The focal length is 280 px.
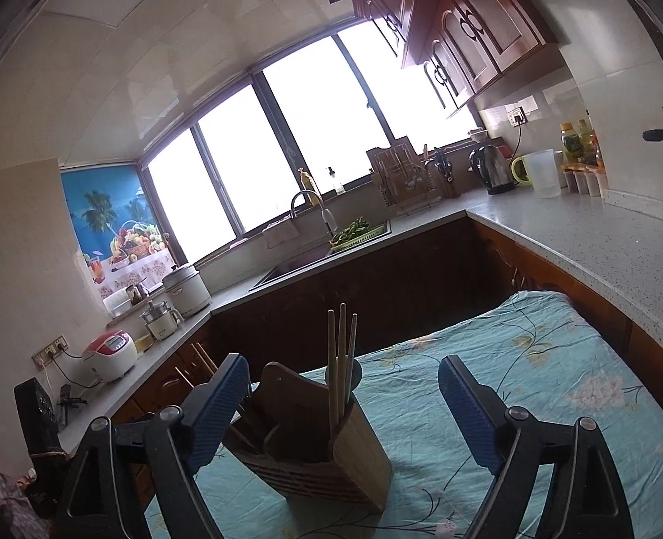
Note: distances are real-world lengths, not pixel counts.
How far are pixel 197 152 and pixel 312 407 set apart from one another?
83.26 inches

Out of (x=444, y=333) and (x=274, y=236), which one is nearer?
(x=444, y=333)

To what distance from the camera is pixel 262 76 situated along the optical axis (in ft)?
4.966

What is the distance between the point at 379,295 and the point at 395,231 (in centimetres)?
28.1

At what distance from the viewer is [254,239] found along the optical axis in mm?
1737

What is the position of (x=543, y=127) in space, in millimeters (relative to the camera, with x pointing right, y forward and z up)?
(917, 816, 639)

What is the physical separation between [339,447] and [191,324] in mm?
1308

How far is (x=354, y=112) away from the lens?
1.532 meters

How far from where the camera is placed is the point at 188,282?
144.8 cm

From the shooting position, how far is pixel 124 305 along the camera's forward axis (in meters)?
1.316

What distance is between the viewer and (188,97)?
1503 mm

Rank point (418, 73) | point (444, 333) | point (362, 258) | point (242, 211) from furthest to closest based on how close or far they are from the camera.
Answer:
point (242, 211), point (418, 73), point (362, 258), point (444, 333)

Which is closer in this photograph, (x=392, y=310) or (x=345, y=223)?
(x=392, y=310)

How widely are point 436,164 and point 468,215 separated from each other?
474mm

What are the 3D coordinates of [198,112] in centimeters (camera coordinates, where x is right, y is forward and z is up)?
(-100.5, 165.2, 119.2)

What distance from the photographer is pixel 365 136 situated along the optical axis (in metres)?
1.565

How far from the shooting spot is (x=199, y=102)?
1633 mm

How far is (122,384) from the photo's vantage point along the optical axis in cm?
81.7

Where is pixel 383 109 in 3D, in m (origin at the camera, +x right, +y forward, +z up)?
(0.316, 1.499, 1.009)

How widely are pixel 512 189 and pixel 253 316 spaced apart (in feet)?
4.387

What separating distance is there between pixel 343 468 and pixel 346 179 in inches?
64.96

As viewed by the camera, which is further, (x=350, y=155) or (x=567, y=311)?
(x=350, y=155)

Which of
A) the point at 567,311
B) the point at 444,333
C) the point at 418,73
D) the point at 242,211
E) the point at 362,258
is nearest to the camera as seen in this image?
the point at 567,311
